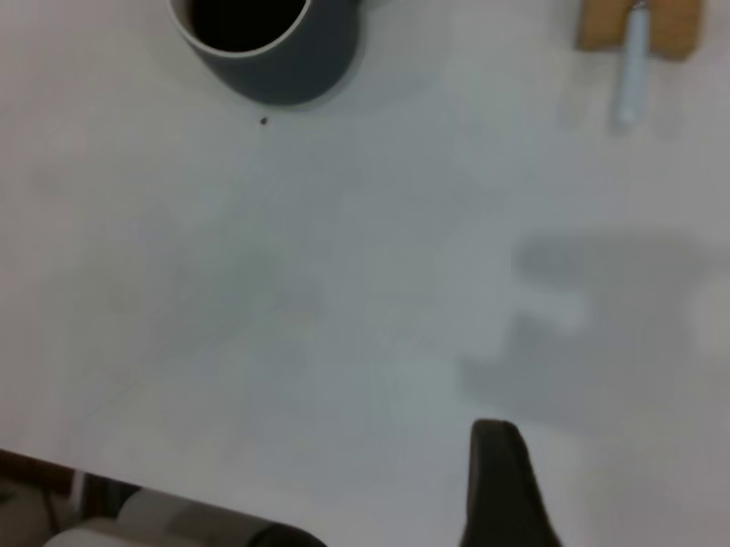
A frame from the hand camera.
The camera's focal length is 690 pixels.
What's the depth of the spot at (617, 509) in this frame? I need it in centimeters. Leave out the unit.
40.0
From where this photo was taken, how far away is the spot at (585, 472)? I need it in centimeters. Leave out the unit.
40.4
What's the range from the camera to the spot at (439, 84)? I need it in centimeters. Leave out the unit.
43.0
Please tell me the depth of the spot at (25, 309) as seen from the camera. I need it in centimeters. Leave out the unit.
47.9
Which one's nearer, the spot at (653, 21) or the spot at (173, 218)?
spot at (653, 21)
Please give distance of the spot at (439, 84) from the spot at (653, 21). I need it in centimeters. Leave out the unit.
12.2
Quick one: depth of the spot at (309, 244)? I need it in centimeters. Leave out the unit.
44.2
